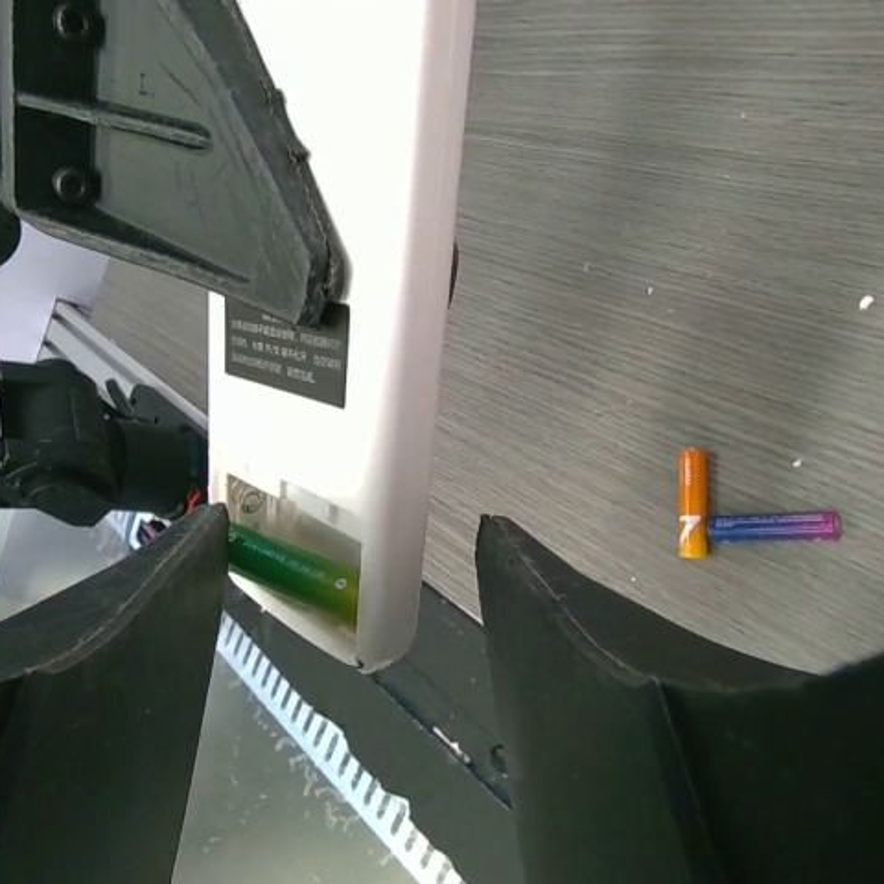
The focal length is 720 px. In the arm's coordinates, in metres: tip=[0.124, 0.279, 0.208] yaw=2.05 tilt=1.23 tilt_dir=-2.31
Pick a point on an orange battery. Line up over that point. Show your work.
Orange battery: at (695, 461)
Where the gripper would land: (350, 528)
Offset right in the image ≈ 0.007 m
Offset up in the image ≈ 0.039 m
Image right, in the arm's axes = (cos(yaw), sin(yaw)) = (cos(2.05), sin(2.05)) = (-0.461, 0.887)
Image up, in the arm's axes = (-sin(yaw), cos(yaw)) = (-0.887, -0.461)
Move = offset right × image right + offset up × image up = 0.007 × (-0.461, 0.887) + 0.039 × (-0.887, -0.461) = (-0.038, -0.012) m
Target = tip + move = (0.124, 0.279) + (-0.038, -0.012) = (0.086, 0.267) m
Distance to move = √((-0.038)² + (-0.012)²) = 0.040 m
Lined up before moving (within 0.02 m)? 0.040 ≥ 0.02, so no
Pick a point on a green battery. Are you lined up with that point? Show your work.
Green battery: at (293, 571)
Where the gripper would land: (350, 528)
Offset right in the image ≈ 0.000 m
Offset up in the image ≈ -0.009 m
Image right, in the arm's axes = (cos(yaw), sin(yaw)) = (cos(2.05), sin(2.05)) = (-0.461, 0.887)
Image up, in the arm's axes = (-sin(yaw), cos(yaw)) = (-0.887, -0.461)
Move = offset right × image right + offset up × image up = 0.000 × (-0.461, 0.887) + (-0.009) × (-0.887, -0.461) = (0.008, 0.004) m
Target = tip + move = (0.124, 0.279) + (0.008, 0.004) = (0.132, 0.283) m
Distance to move = √(0.008² + 0.004²) = 0.009 m
Lined up (within 0.02 m)? 0.009 < 0.02, so yes
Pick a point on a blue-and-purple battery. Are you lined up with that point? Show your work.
Blue-and-purple battery: at (768, 525)
Where the gripper would land: (350, 528)
Offset right in the image ≈ 0.030 m
Offset up in the image ≈ 0.013 m
Image right, in the arm's axes = (cos(yaw), sin(yaw)) = (cos(2.05), sin(2.05)) = (-0.461, 0.887)
Image up, in the arm's axes = (-sin(yaw), cos(yaw)) = (-0.887, -0.461)
Move = offset right × image right + offset up × image up = 0.030 × (-0.461, 0.887) + 0.013 × (-0.887, -0.461) = (-0.025, 0.021) m
Target = tip + move = (0.124, 0.279) + (-0.025, 0.021) = (0.099, 0.300) m
Distance to move = √((-0.025)² + 0.021²) = 0.033 m
Lined up (within 0.02 m)? 0.033 ≥ 0.02, so no
